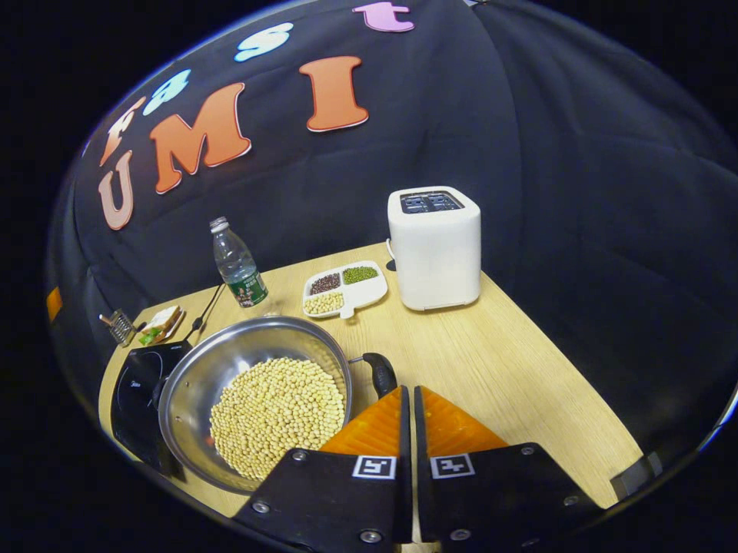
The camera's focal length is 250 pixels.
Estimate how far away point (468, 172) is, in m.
0.646
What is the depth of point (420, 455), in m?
0.071
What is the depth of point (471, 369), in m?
0.255
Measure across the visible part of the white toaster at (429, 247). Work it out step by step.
Real span ≈ 11.7 cm
Edges: (388, 249), (480, 246)
Apparent span = √((480 - 388)² + (249 - 246)²) = 92 px
